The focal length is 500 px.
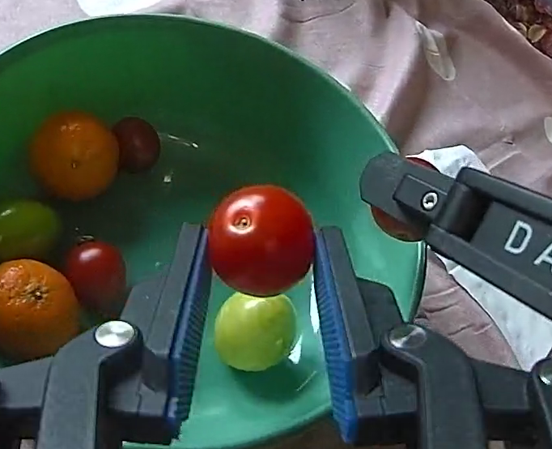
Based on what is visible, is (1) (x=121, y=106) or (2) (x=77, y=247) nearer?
(2) (x=77, y=247)

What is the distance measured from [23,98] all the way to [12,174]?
37mm

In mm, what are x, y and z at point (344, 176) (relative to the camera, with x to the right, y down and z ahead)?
(34, -24, 246)

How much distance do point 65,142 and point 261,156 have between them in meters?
0.11

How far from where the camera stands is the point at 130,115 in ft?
0.83

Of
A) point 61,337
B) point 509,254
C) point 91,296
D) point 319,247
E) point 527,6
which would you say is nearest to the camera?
point 509,254

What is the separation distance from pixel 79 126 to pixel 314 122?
118 millimetres

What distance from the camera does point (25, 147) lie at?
21.7 cm

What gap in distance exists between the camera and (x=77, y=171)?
0.722ft

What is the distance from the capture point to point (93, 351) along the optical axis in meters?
0.08

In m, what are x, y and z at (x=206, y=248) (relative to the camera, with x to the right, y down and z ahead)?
(-0.016, 0.006, 0.116)

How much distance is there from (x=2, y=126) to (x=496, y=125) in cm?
40.9

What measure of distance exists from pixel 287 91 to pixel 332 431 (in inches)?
6.66

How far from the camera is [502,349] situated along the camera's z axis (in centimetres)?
26.1

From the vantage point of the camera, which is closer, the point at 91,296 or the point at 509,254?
the point at 509,254

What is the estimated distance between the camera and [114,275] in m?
0.21

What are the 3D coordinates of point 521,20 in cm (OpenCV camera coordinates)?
(29.0, -22.3, 49.2)

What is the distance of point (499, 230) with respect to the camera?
0.08 m

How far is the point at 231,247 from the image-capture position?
11.7cm

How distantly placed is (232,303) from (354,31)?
12.99 inches

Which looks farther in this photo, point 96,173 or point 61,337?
point 96,173

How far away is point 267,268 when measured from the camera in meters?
0.12

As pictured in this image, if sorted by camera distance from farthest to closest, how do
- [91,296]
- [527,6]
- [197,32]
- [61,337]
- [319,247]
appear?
1. [527,6]
2. [197,32]
3. [91,296]
4. [61,337]
5. [319,247]
